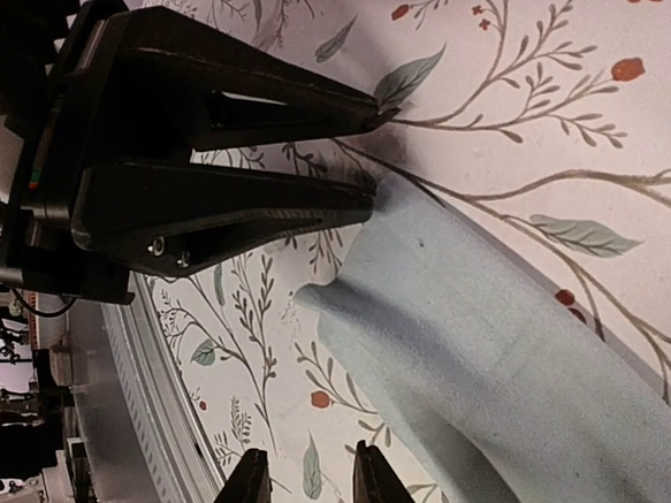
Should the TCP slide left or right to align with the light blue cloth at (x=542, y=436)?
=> Right!
